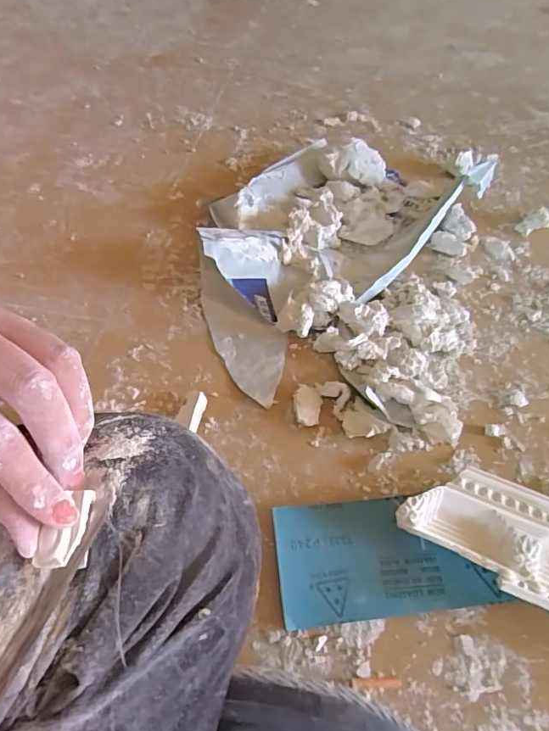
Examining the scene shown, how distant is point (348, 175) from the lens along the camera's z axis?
2.373ft

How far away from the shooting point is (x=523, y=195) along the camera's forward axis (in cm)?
77.0

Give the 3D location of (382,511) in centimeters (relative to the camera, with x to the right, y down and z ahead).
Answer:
(10.1, 13.7, 45.3)

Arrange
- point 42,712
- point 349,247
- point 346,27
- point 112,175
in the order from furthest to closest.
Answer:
point 346,27, point 112,175, point 349,247, point 42,712

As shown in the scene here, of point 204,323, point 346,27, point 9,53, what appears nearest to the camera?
point 204,323

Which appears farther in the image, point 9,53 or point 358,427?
point 9,53

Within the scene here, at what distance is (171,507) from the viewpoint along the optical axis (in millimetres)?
217

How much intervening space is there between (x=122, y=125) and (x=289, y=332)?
0.529m

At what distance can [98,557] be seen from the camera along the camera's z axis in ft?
0.666

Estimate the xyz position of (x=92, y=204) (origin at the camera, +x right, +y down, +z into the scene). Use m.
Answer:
(-0.269, -0.237, 0.711)

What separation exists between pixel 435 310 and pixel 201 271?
0.989 ft

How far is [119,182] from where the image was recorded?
2.438ft

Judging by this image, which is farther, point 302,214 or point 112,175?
point 112,175

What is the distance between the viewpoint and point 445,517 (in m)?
0.442

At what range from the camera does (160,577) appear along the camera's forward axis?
0.203m

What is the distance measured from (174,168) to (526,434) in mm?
633

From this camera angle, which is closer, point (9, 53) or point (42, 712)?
point (42, 712)

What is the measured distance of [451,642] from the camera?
0.405 m

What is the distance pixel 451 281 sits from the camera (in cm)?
63.8

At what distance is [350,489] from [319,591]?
0.330 ft

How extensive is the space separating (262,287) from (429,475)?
292 mm

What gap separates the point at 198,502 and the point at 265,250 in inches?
17.27

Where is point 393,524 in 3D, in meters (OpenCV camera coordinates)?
(0.110, 0.147, 0.448)
